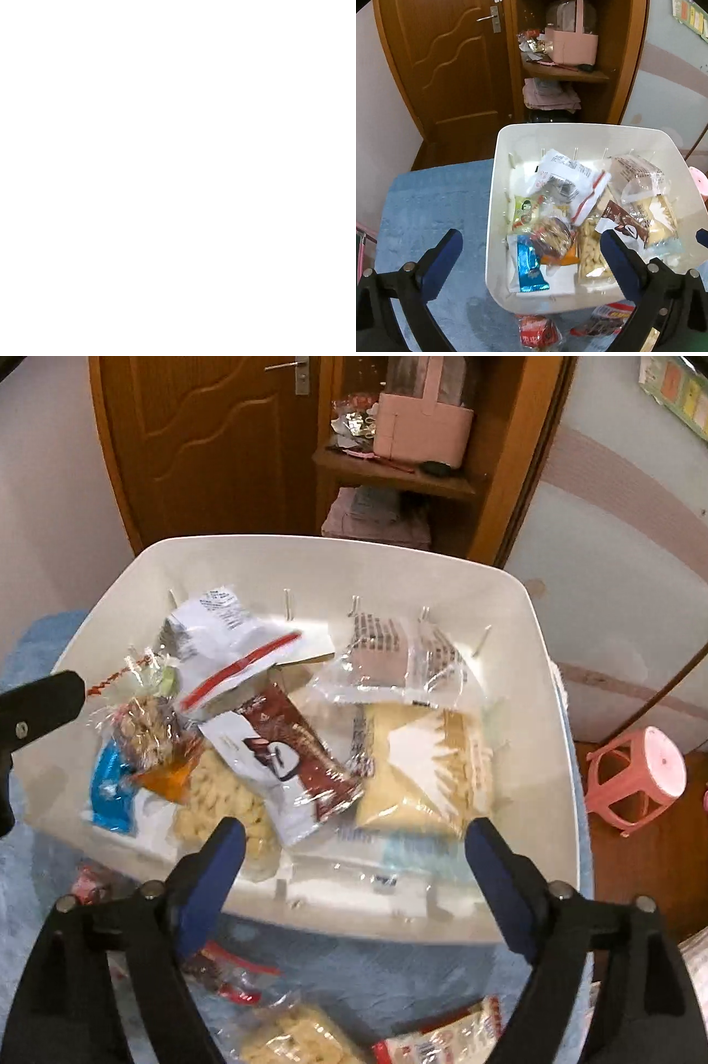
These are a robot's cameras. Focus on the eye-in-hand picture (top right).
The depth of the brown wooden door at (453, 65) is 86.3 centimeters.
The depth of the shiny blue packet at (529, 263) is 19.5 centimeters.
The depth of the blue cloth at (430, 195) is 27.9 centimeters.
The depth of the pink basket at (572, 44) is 48.1 centimeters.
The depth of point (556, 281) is 19.7 centimeters.
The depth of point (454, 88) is 100.2 centimeters.
